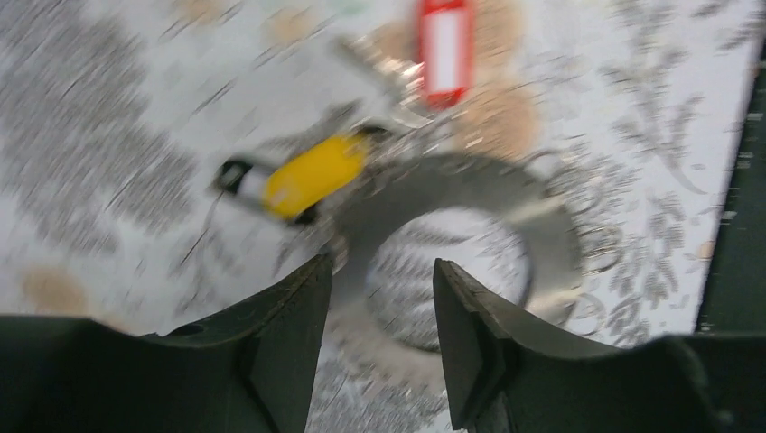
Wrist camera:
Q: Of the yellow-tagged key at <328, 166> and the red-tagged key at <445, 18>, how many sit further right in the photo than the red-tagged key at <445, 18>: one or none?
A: none
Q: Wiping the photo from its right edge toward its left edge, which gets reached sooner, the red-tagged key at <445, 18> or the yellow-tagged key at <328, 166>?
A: the red-tagged key
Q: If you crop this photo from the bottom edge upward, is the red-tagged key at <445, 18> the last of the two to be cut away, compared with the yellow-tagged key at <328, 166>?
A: yes
